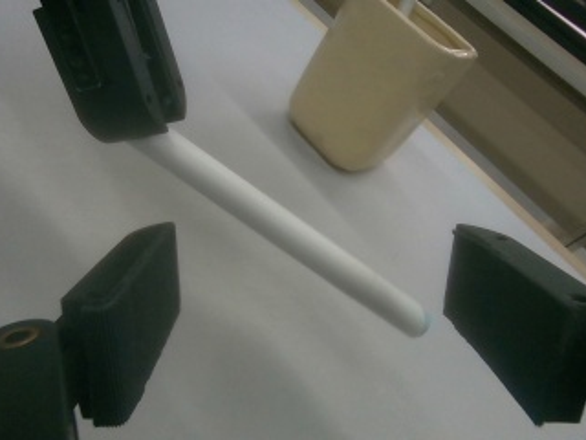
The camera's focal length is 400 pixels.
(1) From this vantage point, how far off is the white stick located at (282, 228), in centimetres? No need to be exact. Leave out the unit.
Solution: 13
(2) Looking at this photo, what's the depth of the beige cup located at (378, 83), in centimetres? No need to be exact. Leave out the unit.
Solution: 26
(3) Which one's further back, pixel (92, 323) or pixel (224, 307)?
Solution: pixel (224, 307)
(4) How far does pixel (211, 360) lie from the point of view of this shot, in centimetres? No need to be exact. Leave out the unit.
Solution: 17
